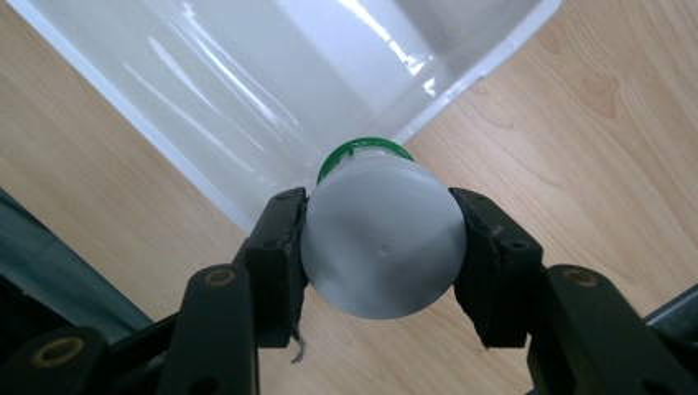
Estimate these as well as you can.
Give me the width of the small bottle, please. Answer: The small bottle is roughly 40 mm across.
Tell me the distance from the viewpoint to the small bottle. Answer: Looking through the camera, the small bottle is about 84 mm away.
